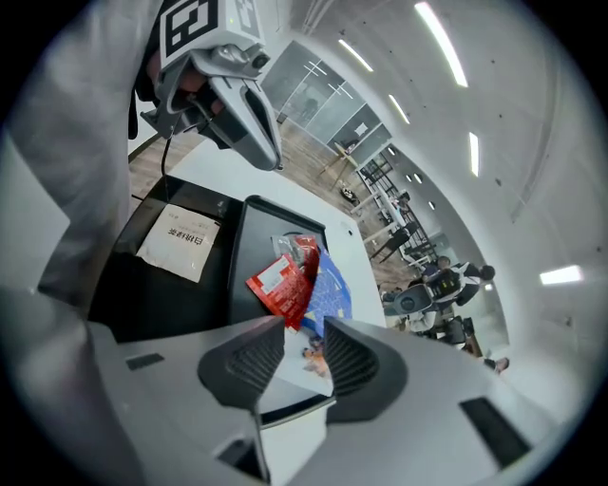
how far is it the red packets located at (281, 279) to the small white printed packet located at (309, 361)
About 0.083 metres.
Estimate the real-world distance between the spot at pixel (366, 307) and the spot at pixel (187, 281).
About 0.384 metres.
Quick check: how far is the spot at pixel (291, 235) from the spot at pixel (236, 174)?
About 0.219 metres.
